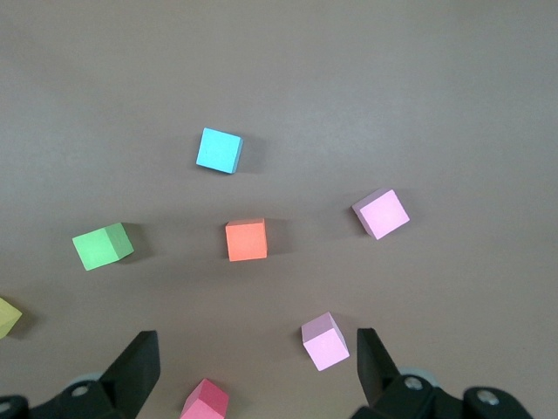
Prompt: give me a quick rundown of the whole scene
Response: Several solid-colored blocks are spread out over a plain gray surface, with none stacked. Two black gripper fingers come in from the bottom corners. Nothing appears to be held between them.

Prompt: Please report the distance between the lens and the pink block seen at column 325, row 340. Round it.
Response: About 57 cm.

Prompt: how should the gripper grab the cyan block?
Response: Align fingers with two opposite sides

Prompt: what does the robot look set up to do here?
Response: Probably picking up or sorting blocks

